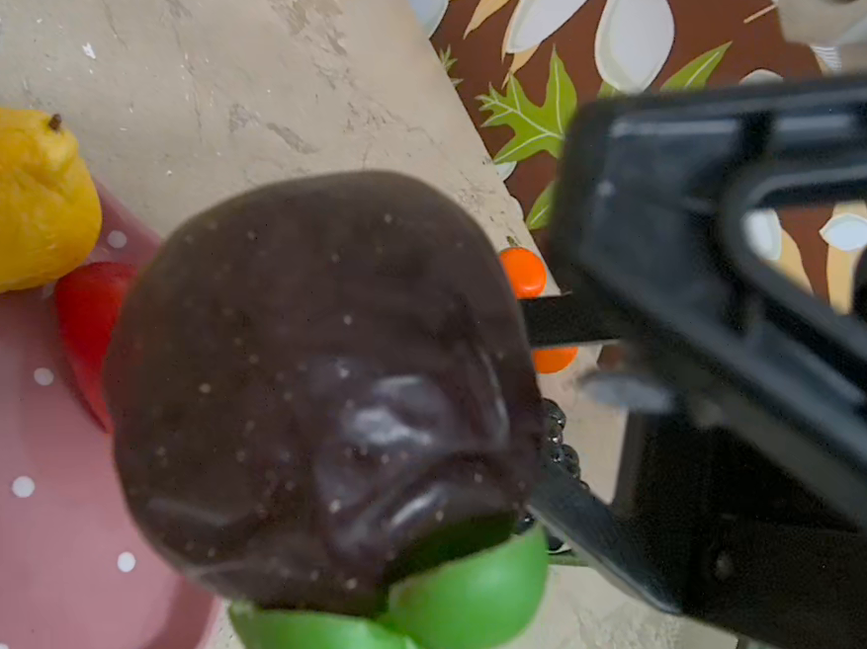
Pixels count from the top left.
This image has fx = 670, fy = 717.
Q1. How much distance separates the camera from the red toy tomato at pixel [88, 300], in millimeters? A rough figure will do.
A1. About 220 mm

